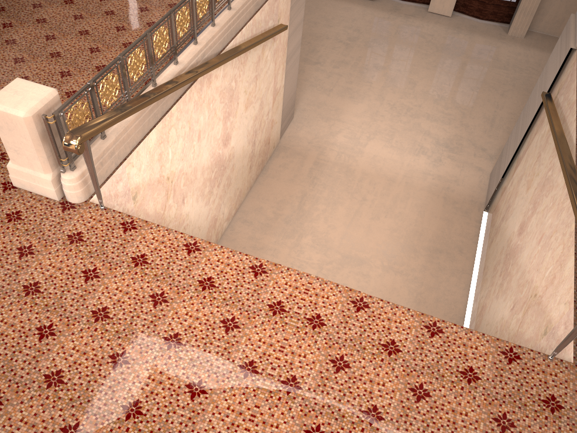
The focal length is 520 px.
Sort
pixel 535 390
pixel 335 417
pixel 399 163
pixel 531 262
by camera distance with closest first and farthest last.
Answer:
pixel 335 417, pixel 535 390, pixel 531 262, pixel 399 163

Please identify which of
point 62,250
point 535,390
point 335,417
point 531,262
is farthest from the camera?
point 531,262

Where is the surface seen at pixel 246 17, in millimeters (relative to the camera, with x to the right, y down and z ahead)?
(-520, -2418, 6636)

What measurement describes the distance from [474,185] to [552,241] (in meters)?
4.57

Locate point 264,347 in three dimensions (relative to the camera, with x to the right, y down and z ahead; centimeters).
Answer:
(-17, 91, 352)

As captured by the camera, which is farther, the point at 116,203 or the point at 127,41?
the point at 127,41

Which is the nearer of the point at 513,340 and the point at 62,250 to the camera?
the point at 62,250

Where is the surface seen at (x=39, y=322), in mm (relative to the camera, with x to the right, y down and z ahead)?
(-1728, 735, 3518)

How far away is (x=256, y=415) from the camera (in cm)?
317

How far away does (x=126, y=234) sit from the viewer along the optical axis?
13.6 feet

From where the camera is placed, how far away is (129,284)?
381 cm

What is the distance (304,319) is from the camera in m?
3.71

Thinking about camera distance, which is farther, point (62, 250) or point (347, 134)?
point (347, 134)

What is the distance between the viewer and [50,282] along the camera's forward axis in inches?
148

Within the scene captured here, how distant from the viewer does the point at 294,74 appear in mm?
9547

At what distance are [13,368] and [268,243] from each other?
16.8 ft

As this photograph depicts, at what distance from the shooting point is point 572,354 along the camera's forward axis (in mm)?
3694

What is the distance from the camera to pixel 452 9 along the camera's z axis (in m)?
13.9

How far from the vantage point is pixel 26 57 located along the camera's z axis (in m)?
5.77

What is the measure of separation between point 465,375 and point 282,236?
16.5 ft

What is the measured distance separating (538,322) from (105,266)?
149 inches

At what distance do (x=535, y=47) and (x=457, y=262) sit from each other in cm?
788

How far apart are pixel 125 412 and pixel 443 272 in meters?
6.00
